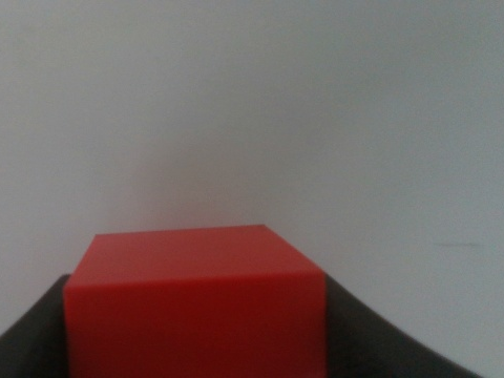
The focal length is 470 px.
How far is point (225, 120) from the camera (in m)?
0.166
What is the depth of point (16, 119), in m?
0.161
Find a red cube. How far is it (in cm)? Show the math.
Position in the image: (195, 302)
Endpoints: (64, 301), (324, 301)
Size in the image = 324 − 64 = 260 px
Real size ≈ 5.4 cm
Depth = focal length × real size / size in the image = 470 × 5.4 / 260 = 9.8 cm
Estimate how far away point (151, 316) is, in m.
0.097
